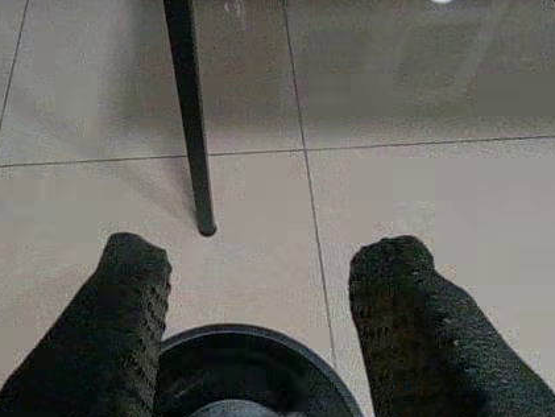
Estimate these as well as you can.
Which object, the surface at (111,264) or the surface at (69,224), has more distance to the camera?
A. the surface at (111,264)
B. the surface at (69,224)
B
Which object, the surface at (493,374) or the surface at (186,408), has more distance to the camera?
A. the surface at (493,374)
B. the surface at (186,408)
B
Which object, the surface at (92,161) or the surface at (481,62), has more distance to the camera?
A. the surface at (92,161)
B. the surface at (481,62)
B
